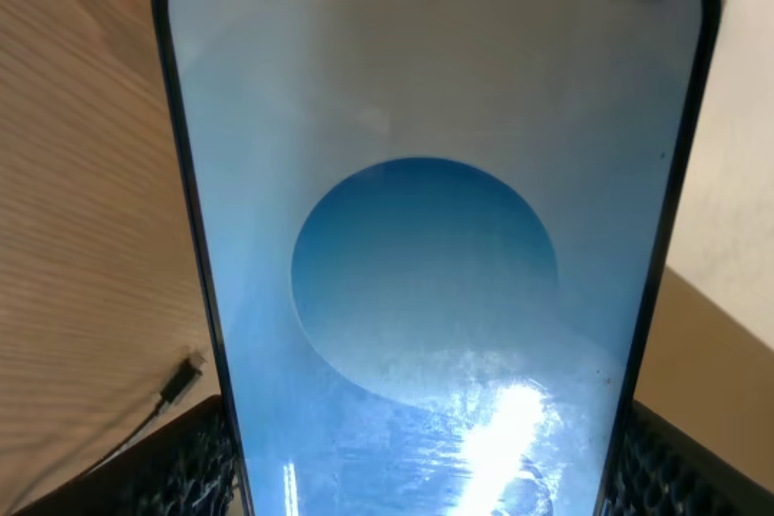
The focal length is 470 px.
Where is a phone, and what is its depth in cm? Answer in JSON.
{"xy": [435, 144], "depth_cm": 6.9}
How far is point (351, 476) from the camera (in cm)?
9.1
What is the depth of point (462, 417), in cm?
8.6
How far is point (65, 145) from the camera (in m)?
0.145
